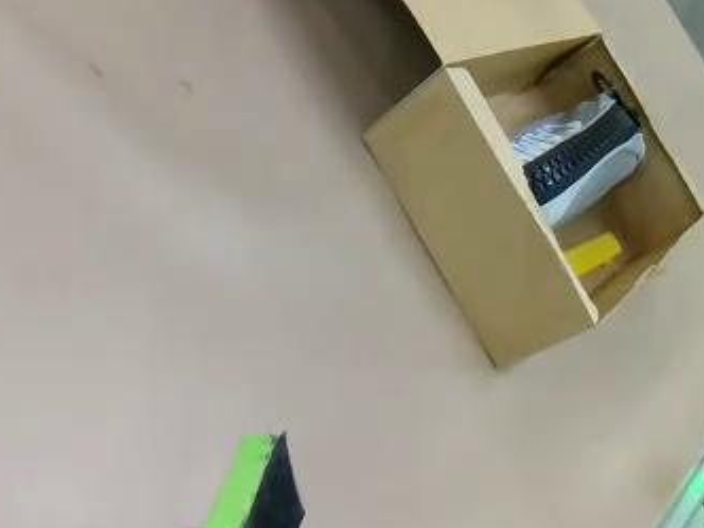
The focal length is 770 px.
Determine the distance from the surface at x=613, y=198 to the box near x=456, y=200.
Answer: Roughly 0.24 m.
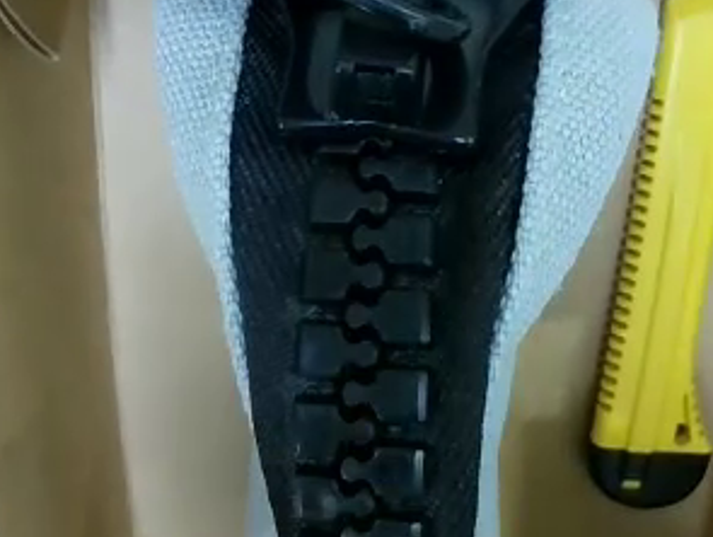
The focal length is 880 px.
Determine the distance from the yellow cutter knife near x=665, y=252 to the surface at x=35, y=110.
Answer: Roughly 0.16 m.
